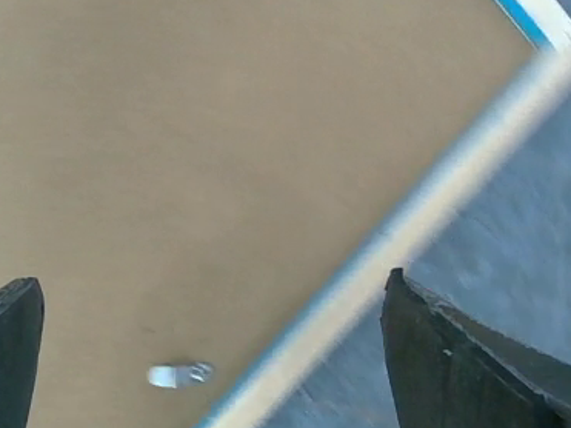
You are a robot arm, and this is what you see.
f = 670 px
Q1. is the spot at pixel (65, 225) behind the spot at pixel (428, 244) depth-wise
Options: Yes | No
A1. No

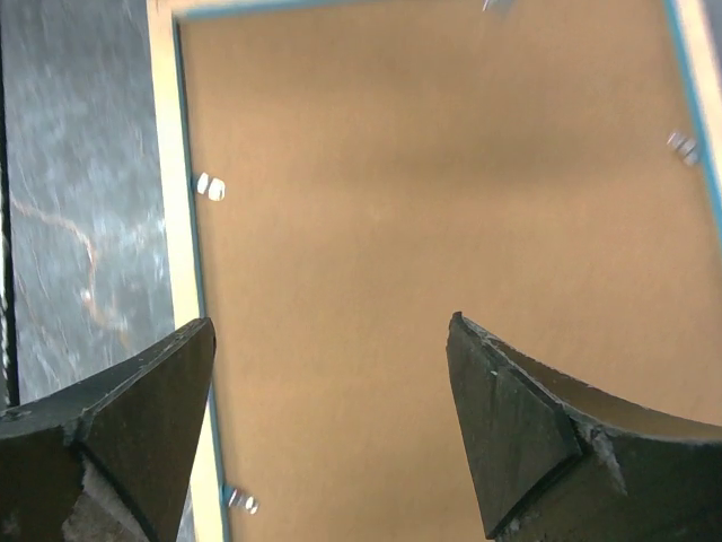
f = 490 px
Q2. is the spot at pixel (131, 440) behind the spot at pixel (399, 84) depth-wise
Options: Yes | No
A2. No

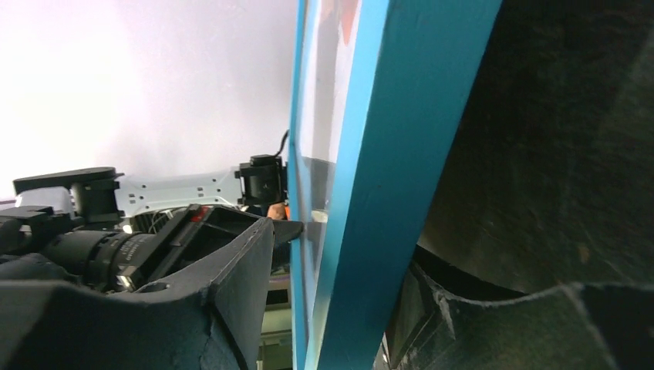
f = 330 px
Q3. is the spot at pixel (207, 263) behind the spot at pixel (59, 109) depth-wise
Options: Yes | No
A3. No

